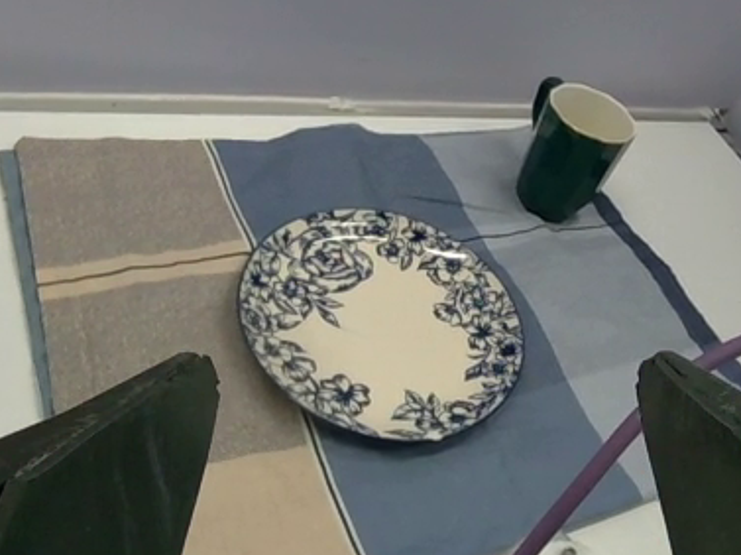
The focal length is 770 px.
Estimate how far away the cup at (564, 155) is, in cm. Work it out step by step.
True span: about 12.3 cm
Edge pixels: (536, 212), (597, 91)
Span in the image = sqrt((597 - 536)^2 + (212 - 91)^2) = 136 px
Depth = focal length * true span / span in the image = 770 * 12.3 / 136 = 69.6 cm
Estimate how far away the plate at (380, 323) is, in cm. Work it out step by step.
True span: about 21.3 cm
Edge pixels: (245, 273), (517, 375)
Span in the image = sqrt((517 - 245)^2 + (375 - 273)^2) = 290 px
Depth = focal length * true span / span in the image = 770 * 21.3 / 290 = 56.6 cm
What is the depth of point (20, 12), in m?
0.590
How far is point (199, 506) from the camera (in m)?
0.446
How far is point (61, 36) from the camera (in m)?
0.617
